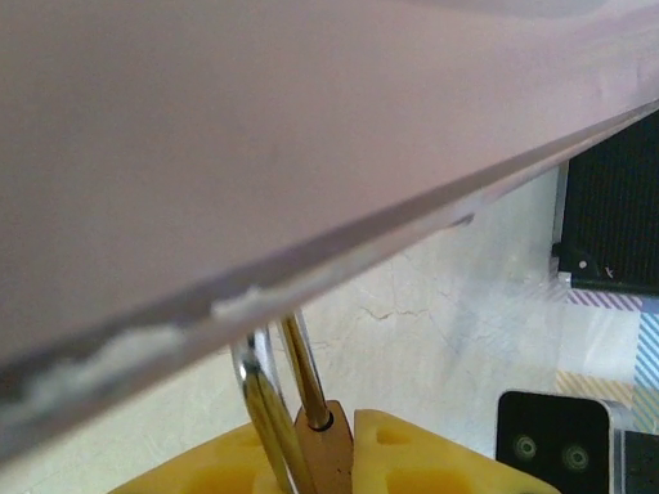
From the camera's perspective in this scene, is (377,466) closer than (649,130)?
Yes

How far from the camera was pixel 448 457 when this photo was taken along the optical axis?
72 millimetres

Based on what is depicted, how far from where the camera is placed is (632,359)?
0.606 metres

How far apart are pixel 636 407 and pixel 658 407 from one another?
2.2 centimetres

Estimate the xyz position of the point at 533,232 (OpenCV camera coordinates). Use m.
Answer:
(0.180, -0.013, 0.447)

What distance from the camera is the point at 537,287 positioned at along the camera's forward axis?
1.549 ft

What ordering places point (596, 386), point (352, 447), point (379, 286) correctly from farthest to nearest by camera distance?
1. point (596, 386)
2. point (379, 286)
3. point (352, 447)

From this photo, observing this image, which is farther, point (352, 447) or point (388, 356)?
point (388, 356)

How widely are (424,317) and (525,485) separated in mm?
204

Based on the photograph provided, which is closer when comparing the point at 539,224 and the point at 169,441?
the point at 169,441

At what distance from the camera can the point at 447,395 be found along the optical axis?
303 mm

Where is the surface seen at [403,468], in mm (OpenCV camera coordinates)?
(10, 30, 69)

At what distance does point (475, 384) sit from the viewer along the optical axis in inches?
13.62

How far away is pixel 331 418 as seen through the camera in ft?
0.281

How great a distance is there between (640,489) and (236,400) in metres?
0.136

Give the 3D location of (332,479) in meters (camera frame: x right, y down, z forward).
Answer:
(0.001, 0.037, 0.080)

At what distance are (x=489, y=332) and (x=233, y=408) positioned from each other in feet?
0.827

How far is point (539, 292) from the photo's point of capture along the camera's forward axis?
1.589 ft

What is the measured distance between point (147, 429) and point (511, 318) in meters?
0.340

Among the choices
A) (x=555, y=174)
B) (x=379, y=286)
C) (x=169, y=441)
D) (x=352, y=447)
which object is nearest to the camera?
(x=352, y=447)

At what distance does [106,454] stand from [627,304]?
658 mm

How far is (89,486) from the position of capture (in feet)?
0.385

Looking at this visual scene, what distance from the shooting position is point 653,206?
0.459 meters
